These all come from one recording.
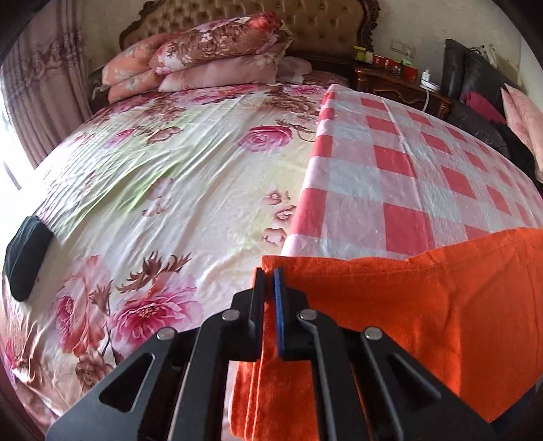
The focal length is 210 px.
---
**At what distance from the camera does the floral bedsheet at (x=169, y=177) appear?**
That's 395 mm.

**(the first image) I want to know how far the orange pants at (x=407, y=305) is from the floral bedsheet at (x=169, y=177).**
~443 mm

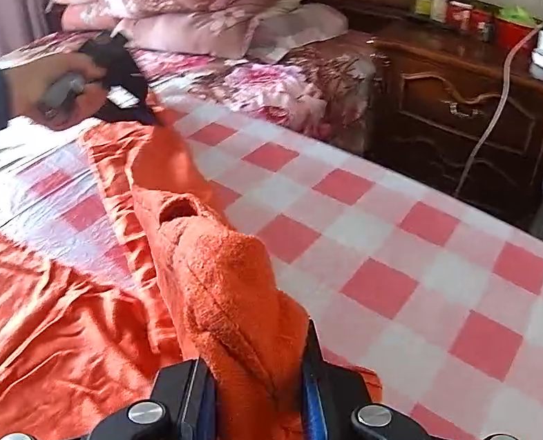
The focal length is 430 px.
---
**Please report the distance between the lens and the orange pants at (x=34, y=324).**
I'd say 353 mm.

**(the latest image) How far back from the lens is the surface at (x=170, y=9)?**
The camera is 1159 mm from the surface at (x=170, y=9).

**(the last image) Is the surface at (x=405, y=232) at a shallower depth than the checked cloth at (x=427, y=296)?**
No

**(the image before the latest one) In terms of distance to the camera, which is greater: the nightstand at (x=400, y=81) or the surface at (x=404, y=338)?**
The nightstand at (x=400, y=81), it's more distant.

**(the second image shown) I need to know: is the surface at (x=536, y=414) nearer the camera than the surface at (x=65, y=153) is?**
Yes

